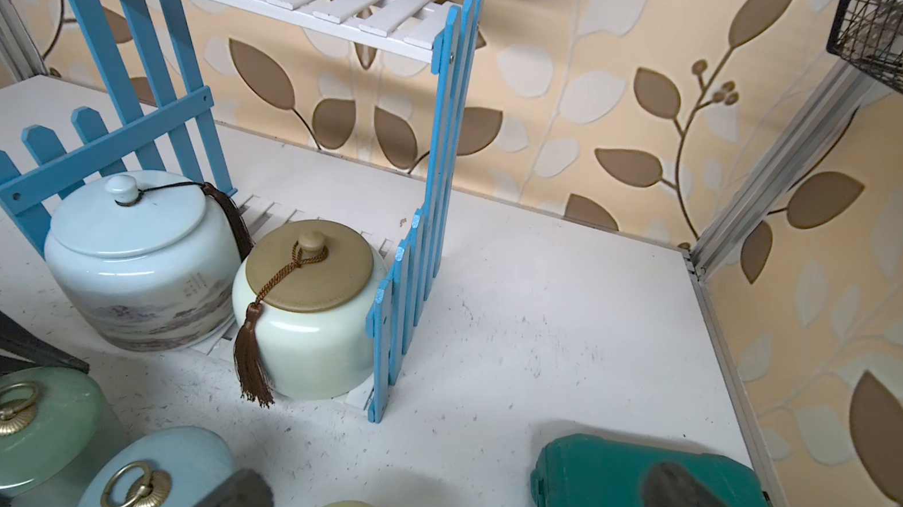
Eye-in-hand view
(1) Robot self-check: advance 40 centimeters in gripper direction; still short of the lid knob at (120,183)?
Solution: No
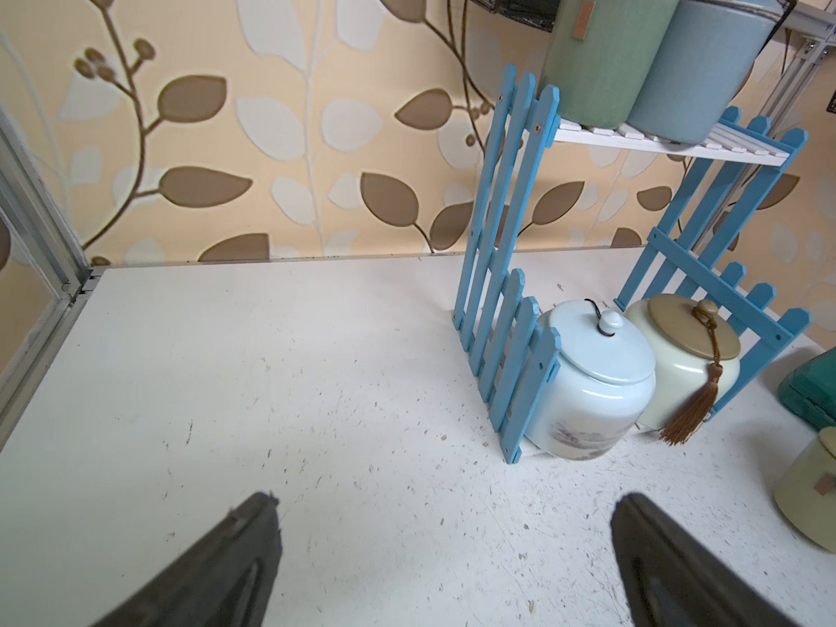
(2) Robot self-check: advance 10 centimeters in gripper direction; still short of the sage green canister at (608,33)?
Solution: Yes
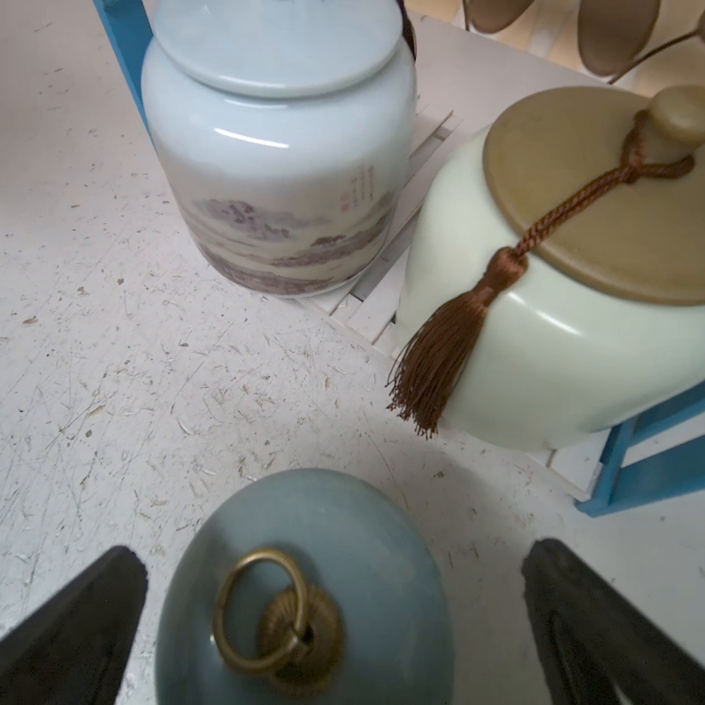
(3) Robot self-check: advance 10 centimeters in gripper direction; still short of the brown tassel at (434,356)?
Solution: No
